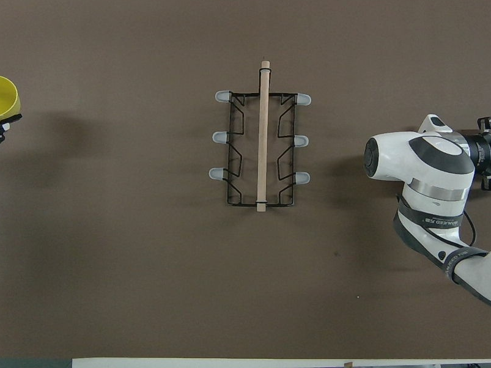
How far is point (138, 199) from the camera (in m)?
0.848
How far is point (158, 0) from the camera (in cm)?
89.2
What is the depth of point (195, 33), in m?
0.888
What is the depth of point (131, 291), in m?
0.824
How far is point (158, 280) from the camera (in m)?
0.829
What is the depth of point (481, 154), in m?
0.748
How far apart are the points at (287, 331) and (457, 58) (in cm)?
65.7
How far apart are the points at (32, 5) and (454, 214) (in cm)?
91.2
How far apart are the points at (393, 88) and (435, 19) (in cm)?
17.3
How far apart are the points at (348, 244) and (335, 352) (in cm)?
20.8
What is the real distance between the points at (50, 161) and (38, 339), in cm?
34.5
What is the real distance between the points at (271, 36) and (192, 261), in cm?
49.1
